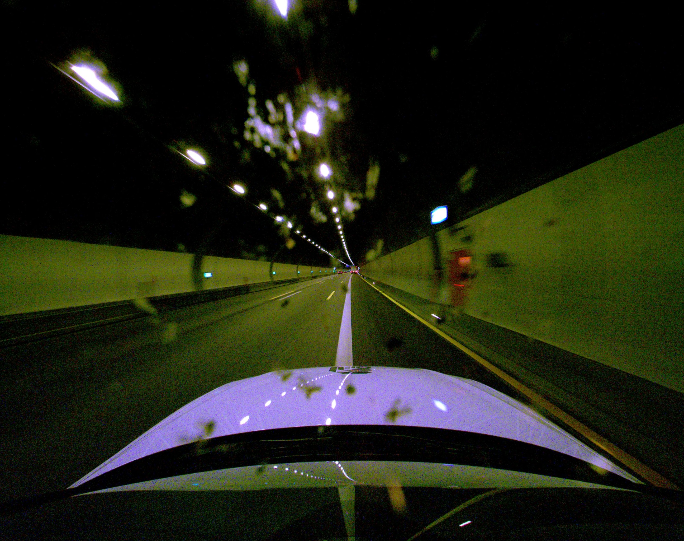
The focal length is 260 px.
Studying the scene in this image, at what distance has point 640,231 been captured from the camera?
343 cm

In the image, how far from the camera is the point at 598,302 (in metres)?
3.96

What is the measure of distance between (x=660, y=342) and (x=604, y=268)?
1.22 metres

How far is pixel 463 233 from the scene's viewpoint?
8533mm

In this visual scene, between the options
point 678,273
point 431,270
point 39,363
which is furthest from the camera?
point 431,270

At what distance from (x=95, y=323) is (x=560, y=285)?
11534 mm

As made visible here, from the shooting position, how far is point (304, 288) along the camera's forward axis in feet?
75.7

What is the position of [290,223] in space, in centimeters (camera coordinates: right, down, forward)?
(-716, -569, 3263)

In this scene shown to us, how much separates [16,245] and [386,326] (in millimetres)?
14231

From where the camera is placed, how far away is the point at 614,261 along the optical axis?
3783mm

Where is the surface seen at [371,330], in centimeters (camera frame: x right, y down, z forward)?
(65, 155, 659)

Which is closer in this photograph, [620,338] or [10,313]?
[620,338]

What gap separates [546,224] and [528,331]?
2135mm

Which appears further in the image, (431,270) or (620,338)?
(431,270)

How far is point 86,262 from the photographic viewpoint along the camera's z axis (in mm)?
12539

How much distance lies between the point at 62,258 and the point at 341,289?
15777 millimetres

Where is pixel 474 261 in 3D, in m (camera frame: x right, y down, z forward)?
(4.00, -0.25, 7.98)

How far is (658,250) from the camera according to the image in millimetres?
3237

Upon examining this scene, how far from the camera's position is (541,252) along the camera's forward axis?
5206 mm

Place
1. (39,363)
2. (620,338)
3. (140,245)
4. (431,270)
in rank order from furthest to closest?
(140,245)
(431,270)
(39,363)
(620,338)

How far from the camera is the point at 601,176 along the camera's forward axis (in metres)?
3.82

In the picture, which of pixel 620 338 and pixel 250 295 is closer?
pixel 620 338

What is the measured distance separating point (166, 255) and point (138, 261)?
7.57ft
